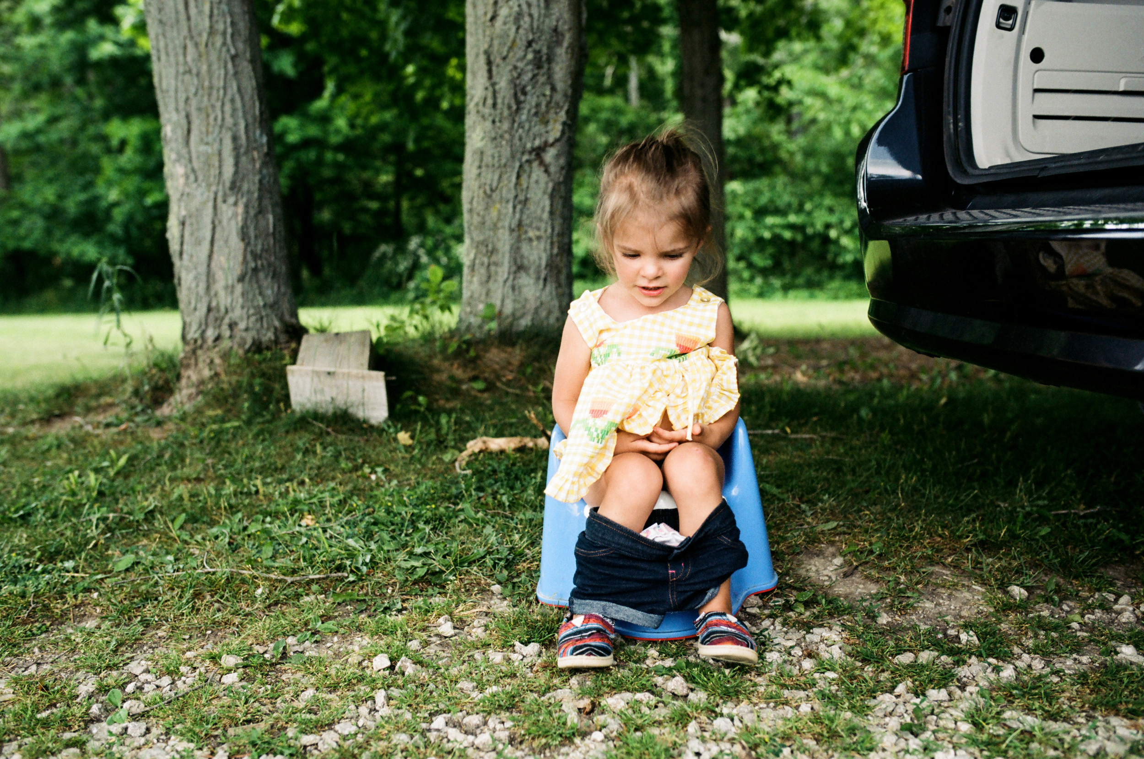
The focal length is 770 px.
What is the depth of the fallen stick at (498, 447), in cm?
305.9
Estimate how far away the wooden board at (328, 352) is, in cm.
344.5
